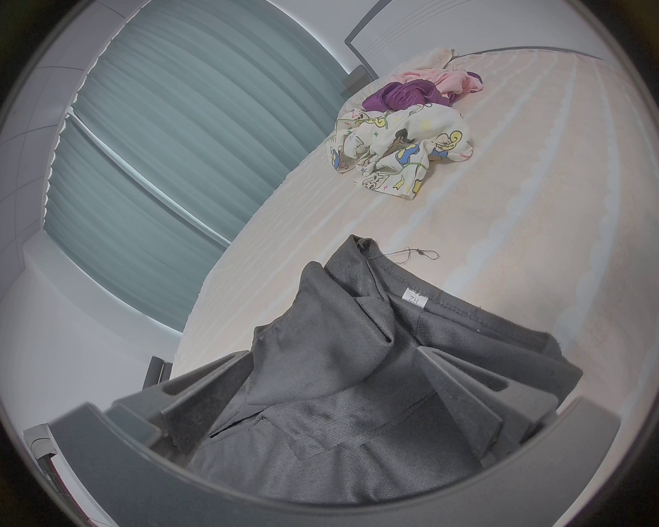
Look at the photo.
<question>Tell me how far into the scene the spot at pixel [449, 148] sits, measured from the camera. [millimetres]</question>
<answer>approx. 155 millimetres</answer>
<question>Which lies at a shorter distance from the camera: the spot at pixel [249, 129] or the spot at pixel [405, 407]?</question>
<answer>the spot at pixel [405, 407]</answer>
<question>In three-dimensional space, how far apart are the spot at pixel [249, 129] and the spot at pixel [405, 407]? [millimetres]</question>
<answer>approx. 1633 millimetres</answer>
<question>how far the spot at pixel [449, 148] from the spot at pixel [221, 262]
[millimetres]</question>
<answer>approx. 1203 millimetres</answer>
